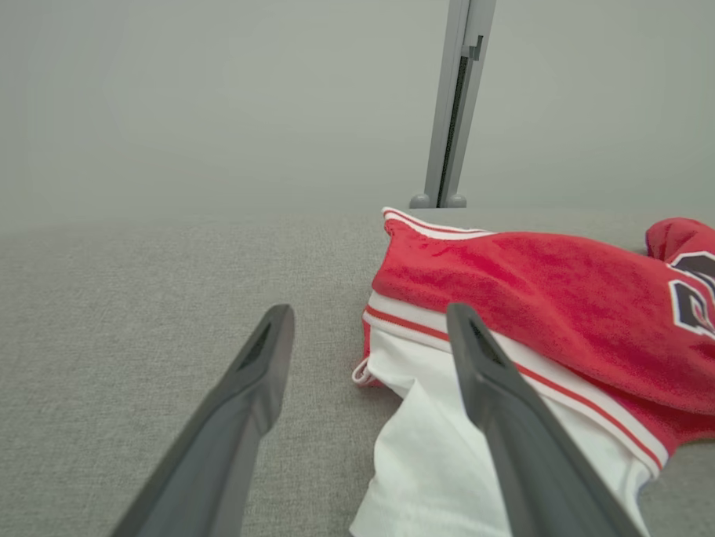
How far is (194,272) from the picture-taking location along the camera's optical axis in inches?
11.97

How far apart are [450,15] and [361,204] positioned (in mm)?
338

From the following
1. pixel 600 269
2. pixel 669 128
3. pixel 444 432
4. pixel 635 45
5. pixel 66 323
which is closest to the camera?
pixel 444 432

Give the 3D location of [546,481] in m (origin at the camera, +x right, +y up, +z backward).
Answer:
(0.031, -0.034, -0.058)

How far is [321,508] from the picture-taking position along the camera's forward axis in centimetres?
16.0

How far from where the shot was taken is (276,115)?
0.65 meters

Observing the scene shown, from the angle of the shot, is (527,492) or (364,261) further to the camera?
(364,261)

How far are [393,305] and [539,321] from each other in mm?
71

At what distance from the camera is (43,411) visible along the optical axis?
0.654 ft

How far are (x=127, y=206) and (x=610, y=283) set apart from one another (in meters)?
0.77

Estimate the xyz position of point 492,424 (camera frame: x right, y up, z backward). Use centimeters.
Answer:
(2.7, -3.1, -7.4)

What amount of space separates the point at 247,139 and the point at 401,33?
11.83 inches

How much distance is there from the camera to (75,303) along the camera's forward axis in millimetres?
274

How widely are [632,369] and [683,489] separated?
2.50 inches

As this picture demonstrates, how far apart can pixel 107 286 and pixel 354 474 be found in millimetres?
235

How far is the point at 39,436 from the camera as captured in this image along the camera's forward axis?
18.8 centimetres

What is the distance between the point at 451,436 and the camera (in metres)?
0.15

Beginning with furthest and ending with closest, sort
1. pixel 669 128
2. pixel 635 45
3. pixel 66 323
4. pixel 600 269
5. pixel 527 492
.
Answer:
pixel 669 128, pixel 635 45, pixel 66 323, pixel 600 269, pixel 527 492

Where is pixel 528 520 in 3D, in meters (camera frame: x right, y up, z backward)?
(0.027, -0.041, -0.057)

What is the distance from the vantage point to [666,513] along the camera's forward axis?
0.508 ft

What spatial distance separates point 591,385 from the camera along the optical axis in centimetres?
17.4

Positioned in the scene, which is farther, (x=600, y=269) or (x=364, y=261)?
(x=364, y=261)

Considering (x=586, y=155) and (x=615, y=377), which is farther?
(x=586, y=155)
